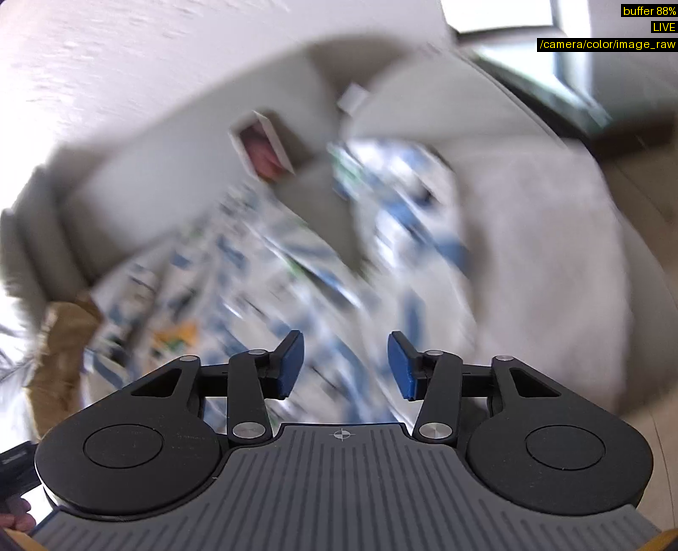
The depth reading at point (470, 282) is 26 centimeters.
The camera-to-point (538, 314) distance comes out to 22 centimeters.
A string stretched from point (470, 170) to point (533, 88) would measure 46 centimeters.
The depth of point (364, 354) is 31 centimeters.
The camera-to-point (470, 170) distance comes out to 31 centimeters.
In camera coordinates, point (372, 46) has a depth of 61 centimeters.
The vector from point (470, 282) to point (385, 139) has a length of 30 centimeters.
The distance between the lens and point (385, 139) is 47 centimeters.
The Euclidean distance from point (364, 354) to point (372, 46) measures 69 centimeters.
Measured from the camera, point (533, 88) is 53 centimeters away.
